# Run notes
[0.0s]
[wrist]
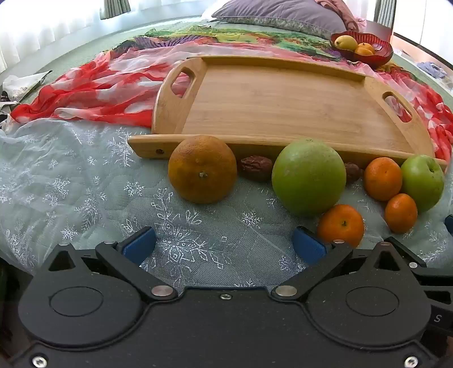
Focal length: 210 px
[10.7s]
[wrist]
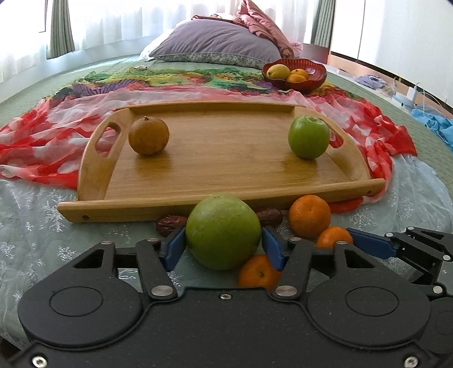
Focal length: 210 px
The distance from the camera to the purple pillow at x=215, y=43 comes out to 85.4 cm.
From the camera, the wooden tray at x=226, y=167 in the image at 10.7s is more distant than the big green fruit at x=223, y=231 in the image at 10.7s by 12.1 cm.
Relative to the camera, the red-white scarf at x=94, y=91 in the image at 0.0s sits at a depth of 28.1 cm.
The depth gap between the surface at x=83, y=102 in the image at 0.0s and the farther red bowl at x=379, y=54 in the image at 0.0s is 15.4 cm.
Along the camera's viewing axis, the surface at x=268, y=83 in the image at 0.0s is 28.9 cm out.
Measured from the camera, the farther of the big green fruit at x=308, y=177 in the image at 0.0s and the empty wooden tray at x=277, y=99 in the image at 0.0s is the empty wooden tray.
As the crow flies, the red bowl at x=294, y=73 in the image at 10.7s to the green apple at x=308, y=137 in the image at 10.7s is 48.2 cm.
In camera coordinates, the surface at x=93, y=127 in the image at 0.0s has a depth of 23.7 cm.
